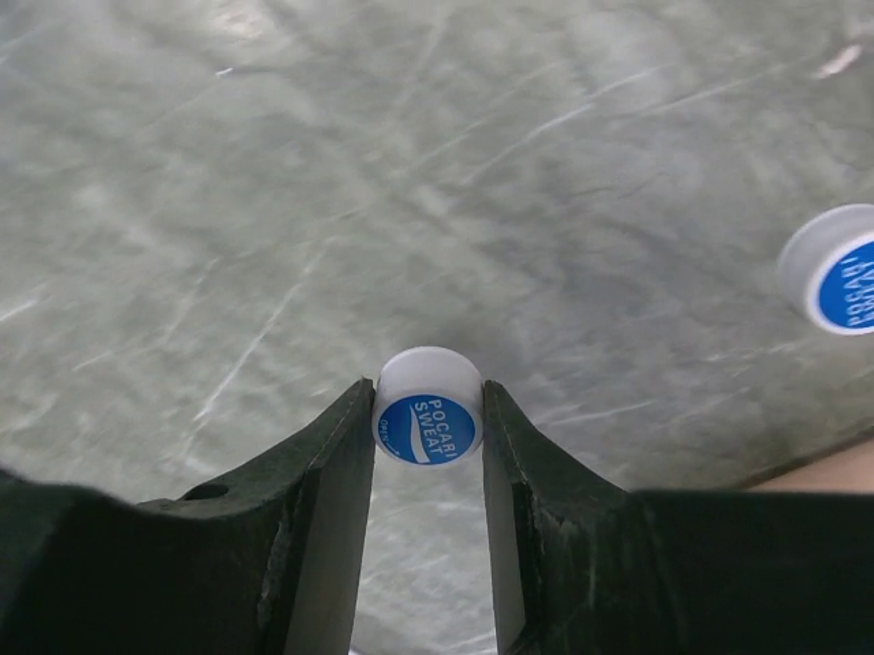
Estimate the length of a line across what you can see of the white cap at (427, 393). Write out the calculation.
True size ≈ 3.1 cm
Opposite edges: (425, 465), (429, 347)
Size in the image = √((429 − 425)² + (465 − 347)²) = 118 px
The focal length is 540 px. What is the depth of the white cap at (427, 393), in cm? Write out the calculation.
Distance from the camera = focal length × true size / size in the image = 540 × 3.1 / 118 = 14.2 cm
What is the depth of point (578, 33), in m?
0.116
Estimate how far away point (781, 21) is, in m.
0.113
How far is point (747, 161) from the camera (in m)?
0.128
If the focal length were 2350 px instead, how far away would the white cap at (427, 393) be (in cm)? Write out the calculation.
Distance from the camera = focal length × true size / size in the image = 2350 × 3.1 / 118 = 61.7 cm
